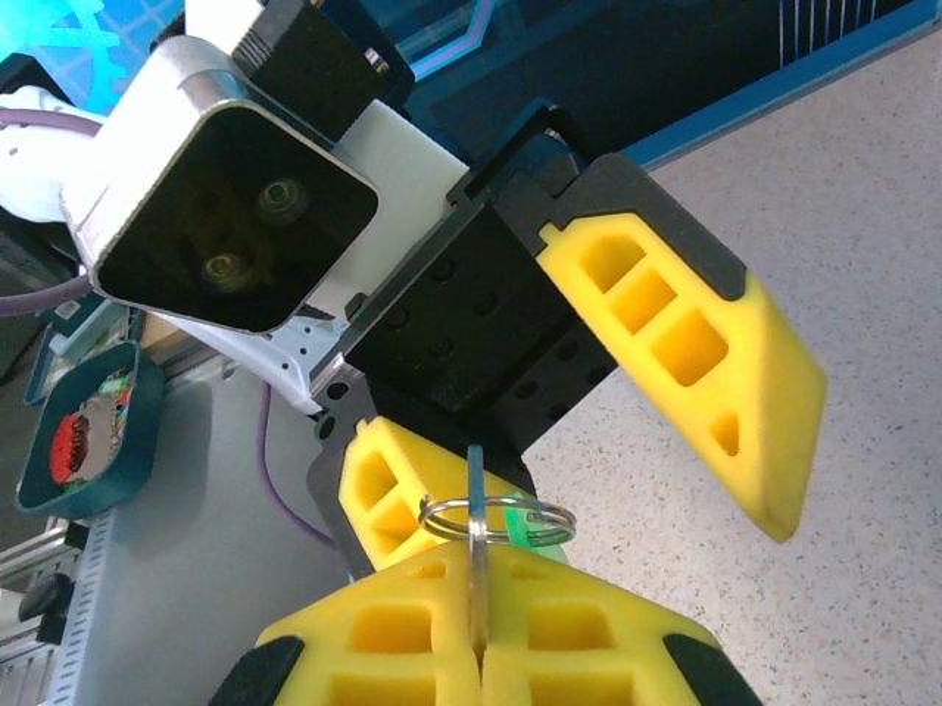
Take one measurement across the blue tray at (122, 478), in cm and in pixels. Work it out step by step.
Actual span ~ 24.9 cm
Edge pixels: (71, 518), (129, 342)
Span in the image = sqrt((129 - 71)**2 + (518 - 342)**2) = 185 px
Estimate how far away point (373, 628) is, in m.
0.07
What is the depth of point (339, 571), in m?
0.55
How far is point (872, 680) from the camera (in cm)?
35.1
